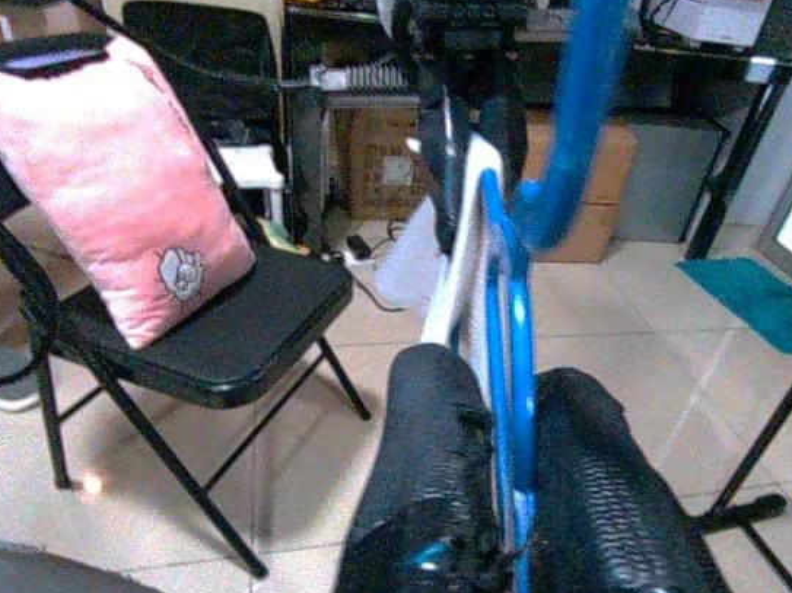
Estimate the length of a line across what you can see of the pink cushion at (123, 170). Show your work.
Actual size ≈ 22.3 cm
Edge pixels: (50, 220), (189, 127)
Size in the image = √((189 - 50)² + (220 - 127)²) = 167 px
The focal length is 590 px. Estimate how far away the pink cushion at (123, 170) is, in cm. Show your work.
Distance = focal length × actual size / size in the image = 590 × 22.3 / 167 = 78.8 cm
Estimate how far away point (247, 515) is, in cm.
106.2
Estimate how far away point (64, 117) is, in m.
0.703
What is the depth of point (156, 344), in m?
0.847
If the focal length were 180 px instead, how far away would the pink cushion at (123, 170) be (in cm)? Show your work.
Distance = focal length × actual size / size in the image = 180 × 22.3 / 167 = 24.0 cm
